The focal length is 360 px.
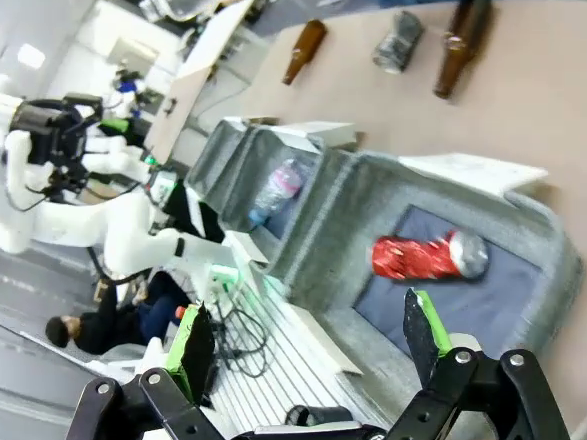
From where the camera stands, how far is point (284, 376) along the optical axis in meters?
0.77

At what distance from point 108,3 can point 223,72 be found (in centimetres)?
360.3

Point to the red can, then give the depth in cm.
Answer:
[426,257], 37.0 cm

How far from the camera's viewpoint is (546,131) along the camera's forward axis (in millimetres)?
340

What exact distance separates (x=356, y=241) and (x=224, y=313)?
0.65 m

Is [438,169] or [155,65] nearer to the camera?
[438,169]

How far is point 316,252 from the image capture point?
1.529ft

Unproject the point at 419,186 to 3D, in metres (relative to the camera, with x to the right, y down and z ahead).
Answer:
(0.160, -0.043, 0.446)

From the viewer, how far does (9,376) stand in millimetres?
2243

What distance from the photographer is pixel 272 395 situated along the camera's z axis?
30.39 inches

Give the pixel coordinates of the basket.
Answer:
(546, 251)

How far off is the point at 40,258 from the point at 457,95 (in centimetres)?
537.5

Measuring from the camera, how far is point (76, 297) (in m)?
4.04

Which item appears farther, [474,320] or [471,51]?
[471,51]

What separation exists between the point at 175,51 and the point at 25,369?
4.87 meters

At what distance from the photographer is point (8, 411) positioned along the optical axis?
195.0 centimetres

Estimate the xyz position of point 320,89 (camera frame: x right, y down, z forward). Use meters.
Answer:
(0.061, -0.293, 0.784)

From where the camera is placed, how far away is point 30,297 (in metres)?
3.43

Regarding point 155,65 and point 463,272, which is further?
point 155,65
